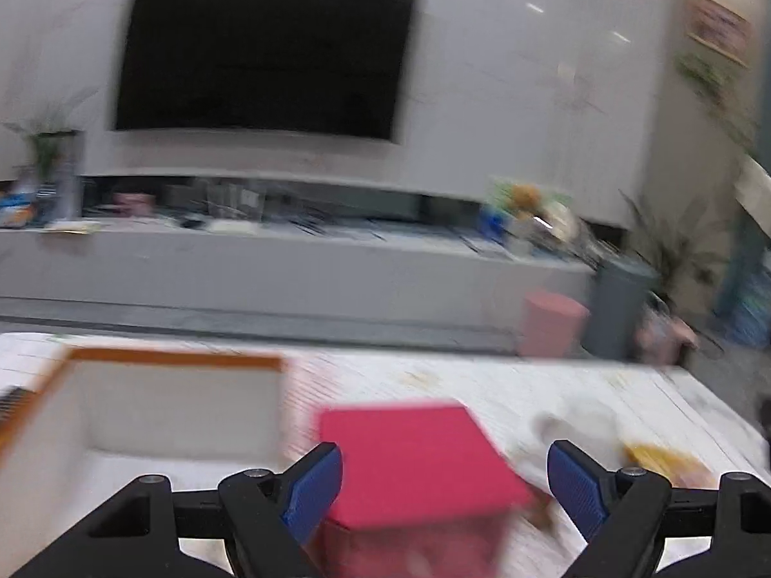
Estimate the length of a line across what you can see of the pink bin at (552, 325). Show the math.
Actual size ≈ 20.3 cm
Edges: (523, 322), (581, 329)
Size in the image = √((581 - 523)² + (329 - 322)²) = 58 px
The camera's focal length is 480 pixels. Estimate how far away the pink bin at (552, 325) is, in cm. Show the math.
Distance = focal length × actual size / size in the image = 480 × 20.3 / 58 = 168.0 cm
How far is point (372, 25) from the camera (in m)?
1.492
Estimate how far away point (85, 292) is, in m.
1.523
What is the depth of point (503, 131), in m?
1.857
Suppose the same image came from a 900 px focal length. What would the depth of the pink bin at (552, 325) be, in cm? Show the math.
Distance = focal length × actual size / size in the image = 900 × 20.3 / 58 = 315.0 cm
